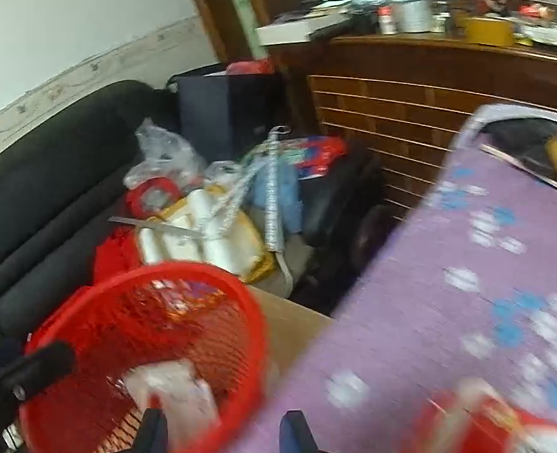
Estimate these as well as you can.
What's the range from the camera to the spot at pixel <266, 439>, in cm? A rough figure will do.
It's roughly 22 cm from the lens.

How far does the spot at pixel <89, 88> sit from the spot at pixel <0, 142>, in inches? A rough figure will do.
It comes to 14 in.

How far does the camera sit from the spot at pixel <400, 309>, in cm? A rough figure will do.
Its depth is about 28 cm.

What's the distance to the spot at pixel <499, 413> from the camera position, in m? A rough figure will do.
I'd estimate 0.18 m.

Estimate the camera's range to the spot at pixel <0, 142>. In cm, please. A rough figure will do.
Roughly 101 cm from the viewpoint.

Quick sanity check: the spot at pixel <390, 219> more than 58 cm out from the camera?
yes

